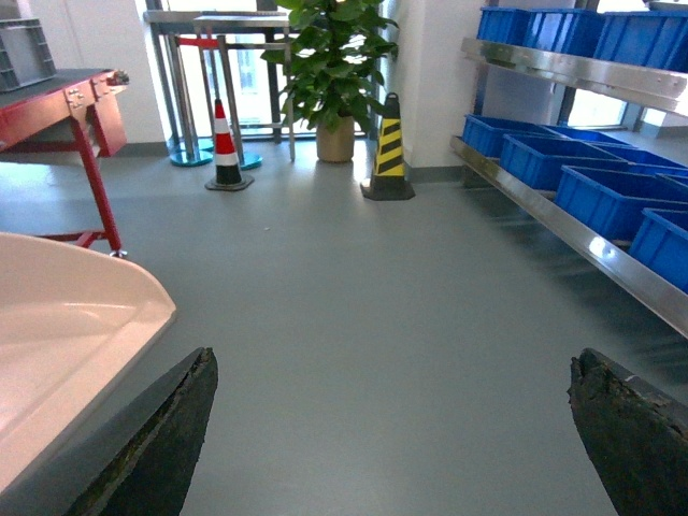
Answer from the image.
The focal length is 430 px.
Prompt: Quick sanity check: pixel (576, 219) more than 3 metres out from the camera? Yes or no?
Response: No.

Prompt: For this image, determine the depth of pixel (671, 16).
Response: 1.31 metres.

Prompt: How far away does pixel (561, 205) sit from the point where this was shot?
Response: 1.84 metres.

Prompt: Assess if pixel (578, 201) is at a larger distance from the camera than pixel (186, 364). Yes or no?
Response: Yes.

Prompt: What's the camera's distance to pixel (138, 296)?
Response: 0.27 metres.

